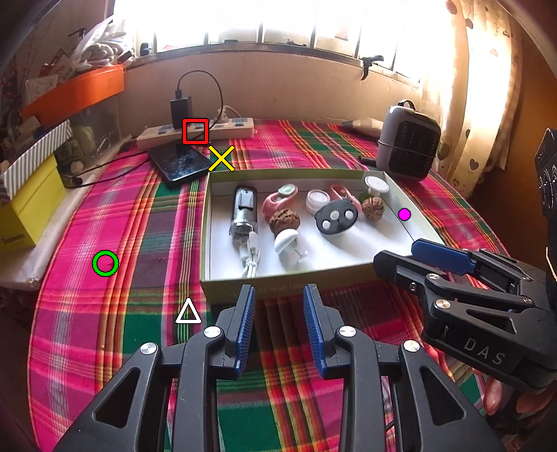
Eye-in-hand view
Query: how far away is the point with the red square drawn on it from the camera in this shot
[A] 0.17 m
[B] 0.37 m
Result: B
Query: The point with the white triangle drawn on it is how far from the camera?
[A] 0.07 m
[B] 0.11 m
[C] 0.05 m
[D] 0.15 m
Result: D
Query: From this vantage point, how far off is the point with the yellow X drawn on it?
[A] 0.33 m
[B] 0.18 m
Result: A
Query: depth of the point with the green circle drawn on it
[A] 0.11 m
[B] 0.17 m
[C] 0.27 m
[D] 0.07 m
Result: B
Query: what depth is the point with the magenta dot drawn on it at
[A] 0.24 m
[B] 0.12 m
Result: A
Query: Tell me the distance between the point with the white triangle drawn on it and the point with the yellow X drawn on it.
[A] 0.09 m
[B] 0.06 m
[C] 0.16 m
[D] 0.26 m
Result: D
